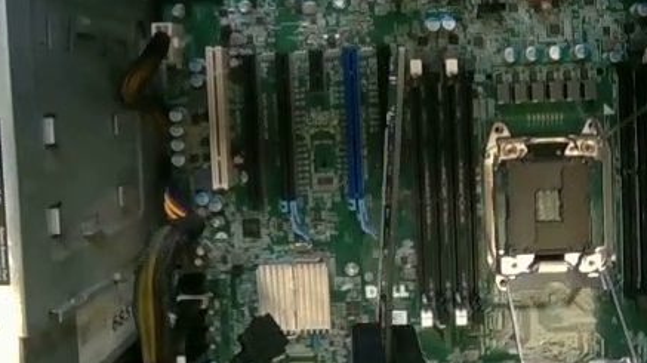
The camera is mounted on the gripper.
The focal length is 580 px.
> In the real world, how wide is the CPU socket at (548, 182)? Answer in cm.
7.7 centimetres.
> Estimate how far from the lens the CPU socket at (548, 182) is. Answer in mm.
355 millimetres.
